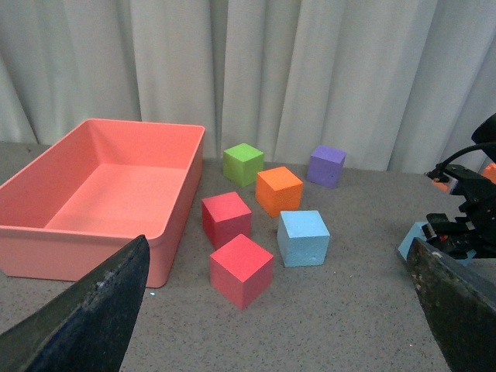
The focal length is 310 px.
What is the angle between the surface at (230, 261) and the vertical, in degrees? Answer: approx. 89 deg
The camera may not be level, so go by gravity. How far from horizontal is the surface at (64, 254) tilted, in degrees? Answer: approx. 84 deg
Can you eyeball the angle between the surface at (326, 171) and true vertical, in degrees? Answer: approx. 2 deg
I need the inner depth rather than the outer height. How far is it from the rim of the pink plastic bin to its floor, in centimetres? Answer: approx. 9.9 cm
